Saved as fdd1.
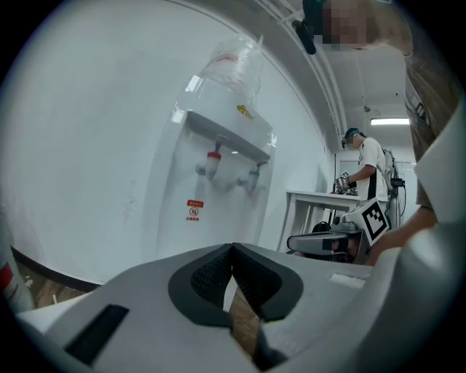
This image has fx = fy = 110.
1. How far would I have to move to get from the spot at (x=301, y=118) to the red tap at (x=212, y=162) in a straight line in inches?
67.4 in
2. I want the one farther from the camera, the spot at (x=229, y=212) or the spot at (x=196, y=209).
the spot at (x=229, y=212)
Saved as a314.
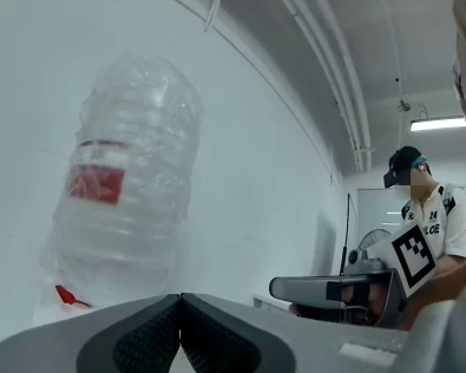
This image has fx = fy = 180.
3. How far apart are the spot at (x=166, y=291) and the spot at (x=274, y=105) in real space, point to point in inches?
54.6 in
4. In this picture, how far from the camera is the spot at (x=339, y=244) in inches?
128.6 in
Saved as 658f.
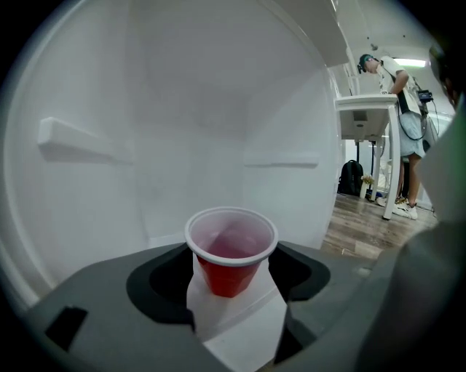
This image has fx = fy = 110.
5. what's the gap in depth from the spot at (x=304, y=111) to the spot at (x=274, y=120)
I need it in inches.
1.4 in
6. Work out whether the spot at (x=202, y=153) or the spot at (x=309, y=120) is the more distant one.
the spot at (x=202, y=153)
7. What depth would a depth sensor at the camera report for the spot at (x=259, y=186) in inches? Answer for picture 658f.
7.7 in
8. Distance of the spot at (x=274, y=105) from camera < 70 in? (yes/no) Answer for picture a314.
yes
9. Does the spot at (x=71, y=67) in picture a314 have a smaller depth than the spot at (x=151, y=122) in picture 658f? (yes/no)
no
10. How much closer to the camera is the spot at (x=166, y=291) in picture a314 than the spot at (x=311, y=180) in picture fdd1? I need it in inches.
37.1 in
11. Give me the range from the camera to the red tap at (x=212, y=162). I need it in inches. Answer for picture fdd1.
7.3 in
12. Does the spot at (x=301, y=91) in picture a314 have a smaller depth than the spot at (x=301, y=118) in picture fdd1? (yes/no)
no
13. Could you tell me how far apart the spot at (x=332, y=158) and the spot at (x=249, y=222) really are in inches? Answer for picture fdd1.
177.4 in
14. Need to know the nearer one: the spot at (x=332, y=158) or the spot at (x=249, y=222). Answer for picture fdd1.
the spot at (x=249, y=222)
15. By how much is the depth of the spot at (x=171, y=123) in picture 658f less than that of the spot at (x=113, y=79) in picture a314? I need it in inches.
4.3 in
